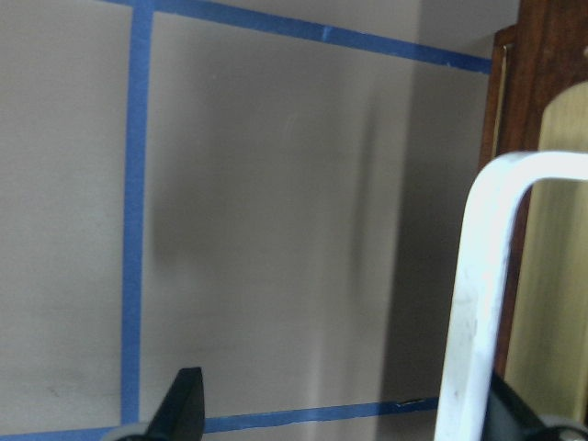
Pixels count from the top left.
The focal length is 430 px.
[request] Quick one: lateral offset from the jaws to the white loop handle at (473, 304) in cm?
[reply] right 4.1
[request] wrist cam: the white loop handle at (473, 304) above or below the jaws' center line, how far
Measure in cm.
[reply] up 3.6
